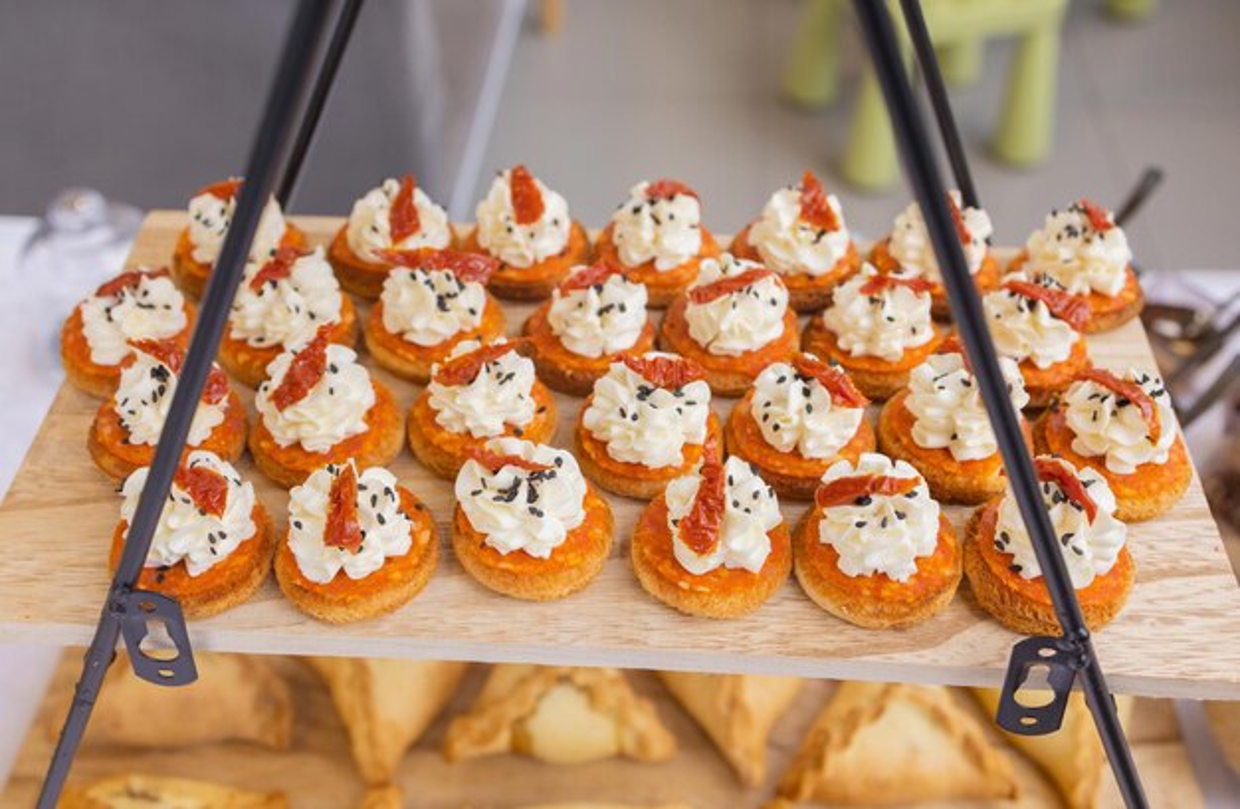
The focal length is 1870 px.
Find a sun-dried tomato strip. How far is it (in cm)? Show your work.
Position in the image: (444, 262)
Endpoints: (379, 254), (498, 268)
Size in the image = sqrt((498 - 379)^2 + (268 - 254)^2) = 120 px
True size ≈ 4.2 cm
Depth = focal length * true size / size in the image = 1870 * 4.2 / 120 = 65.5 cm
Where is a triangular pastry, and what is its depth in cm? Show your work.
Position in the image: (195, 706)
Endpoints: (46, 728), (292, 700)
Size in the image = sqrt((292 - 46)^2 + (728 - 700)^2) = 248 px
True size ≈ 9.5 cm
Depth = focal length * true size / size in the image = 1870 * 9.5 / 248 = 71.6 cm
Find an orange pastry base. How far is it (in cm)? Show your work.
Position in the image: (712, 583)
Endpoints: (630, 554), (777, 589)
Size in the image = sqrt((777 - 630)^2 + (589 - 554)^2) = 151 px
True size ≈ 4.7 cm
Depth = focal length * true size / size in the image = 1870 * 4.7 / 151 = 58.2 cm
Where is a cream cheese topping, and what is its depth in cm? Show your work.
Position in the image: (195, 522)
Endpoints: (125, 530), (250, 514)
Size in the image = sqrt((250 - 125)^2 + (530 - 514)^2) = 126 px
True size ≈ 3.9 cm
Depth = focal length * true size / size in the image = 1870 * 3.9 / 126 = 57.9 cm
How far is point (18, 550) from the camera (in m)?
0.587
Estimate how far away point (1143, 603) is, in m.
0.579
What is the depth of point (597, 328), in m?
0.652
